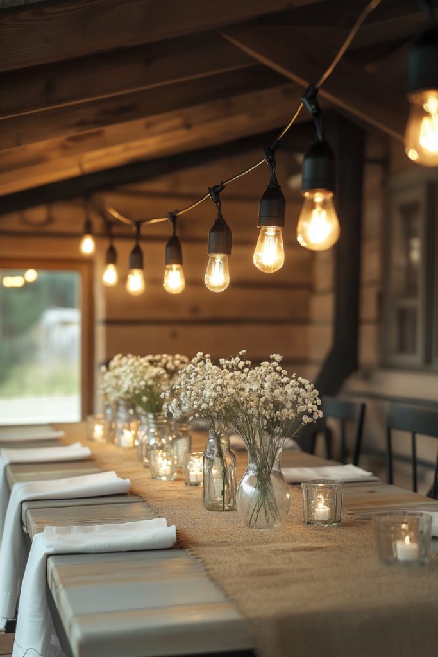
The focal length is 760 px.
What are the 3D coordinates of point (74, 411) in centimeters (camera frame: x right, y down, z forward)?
(-104, 60, 549)

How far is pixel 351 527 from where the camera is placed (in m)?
2.02

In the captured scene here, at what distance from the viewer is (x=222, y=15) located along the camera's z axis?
2.71 meters

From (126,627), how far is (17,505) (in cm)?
113

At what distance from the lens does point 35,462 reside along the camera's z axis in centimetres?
308

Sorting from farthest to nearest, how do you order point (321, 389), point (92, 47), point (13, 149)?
point (321, 389)
point (13, 149)
point (92, 47)

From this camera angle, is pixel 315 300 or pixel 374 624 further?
pixel 315 300

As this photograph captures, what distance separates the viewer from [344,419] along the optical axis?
11.8 ft

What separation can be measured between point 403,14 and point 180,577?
116 inches

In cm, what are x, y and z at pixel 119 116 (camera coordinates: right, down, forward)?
(-49, -104, 373)

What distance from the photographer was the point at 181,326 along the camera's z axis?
541cm

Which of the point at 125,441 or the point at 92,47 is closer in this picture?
the point at 92,47

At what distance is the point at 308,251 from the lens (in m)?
5.62

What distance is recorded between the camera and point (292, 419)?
205 centimetres

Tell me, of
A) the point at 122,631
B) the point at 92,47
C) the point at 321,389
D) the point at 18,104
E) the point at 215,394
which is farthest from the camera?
the point at 321,389

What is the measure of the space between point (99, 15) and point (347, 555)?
1901mm

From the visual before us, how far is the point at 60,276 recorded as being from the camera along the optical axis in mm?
5422

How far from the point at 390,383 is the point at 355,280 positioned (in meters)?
0.80

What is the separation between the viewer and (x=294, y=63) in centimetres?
350

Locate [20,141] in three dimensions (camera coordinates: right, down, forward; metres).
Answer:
(-0.90, -0.85, 3.45)

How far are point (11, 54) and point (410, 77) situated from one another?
1.59m

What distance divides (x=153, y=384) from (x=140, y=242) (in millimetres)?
2405

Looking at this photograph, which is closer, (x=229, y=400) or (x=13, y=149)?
(x=229, y=400)
